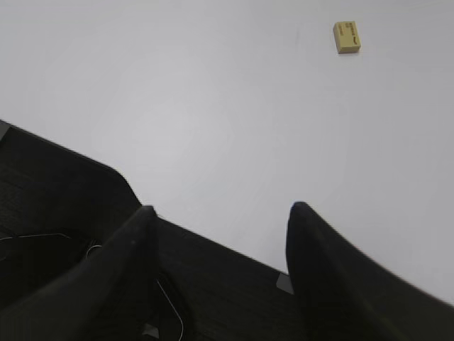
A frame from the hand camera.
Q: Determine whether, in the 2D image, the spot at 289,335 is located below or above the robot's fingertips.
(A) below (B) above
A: (A)
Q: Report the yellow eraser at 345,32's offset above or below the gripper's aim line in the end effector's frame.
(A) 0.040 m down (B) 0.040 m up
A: (B)
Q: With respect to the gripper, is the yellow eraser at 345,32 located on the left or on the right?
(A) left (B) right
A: (B)
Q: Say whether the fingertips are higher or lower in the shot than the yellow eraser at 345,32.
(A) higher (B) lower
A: (B)
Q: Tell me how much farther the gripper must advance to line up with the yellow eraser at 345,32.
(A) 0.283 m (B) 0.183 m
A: (A)
